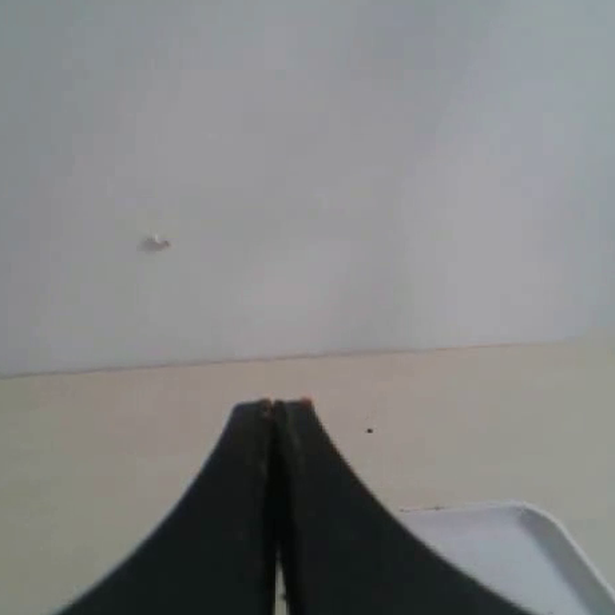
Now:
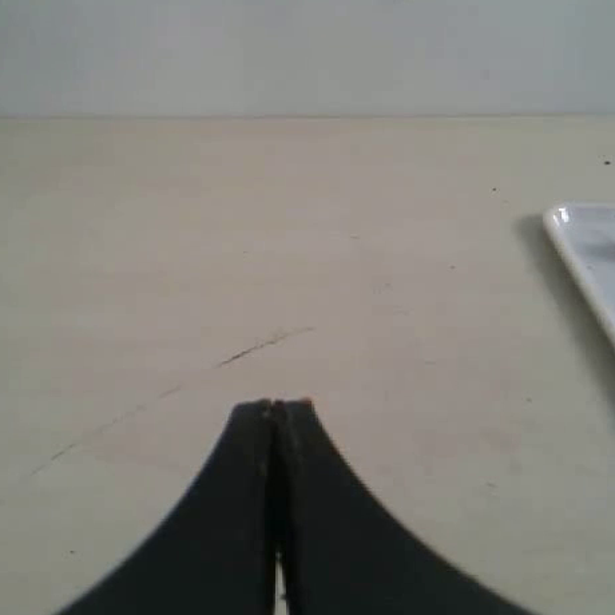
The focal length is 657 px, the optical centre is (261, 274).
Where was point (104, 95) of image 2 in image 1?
out of view
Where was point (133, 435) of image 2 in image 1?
out of view
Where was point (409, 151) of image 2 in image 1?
[157, 431]
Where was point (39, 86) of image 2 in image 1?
out of view
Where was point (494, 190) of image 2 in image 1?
hidden
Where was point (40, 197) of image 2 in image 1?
out of view
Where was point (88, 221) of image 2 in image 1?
out of view
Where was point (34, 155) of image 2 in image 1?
out of view
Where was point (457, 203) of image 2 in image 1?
hidden
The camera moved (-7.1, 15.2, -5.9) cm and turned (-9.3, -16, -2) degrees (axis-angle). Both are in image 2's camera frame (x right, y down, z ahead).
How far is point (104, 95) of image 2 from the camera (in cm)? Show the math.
Match in image 1: out of view, so can't triangulate
Depth by eye: about 67.2 cm
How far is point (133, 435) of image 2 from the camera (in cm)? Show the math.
Match in image 1: out of view, so can't triangulate
Depth by eye: about 33.5 cm
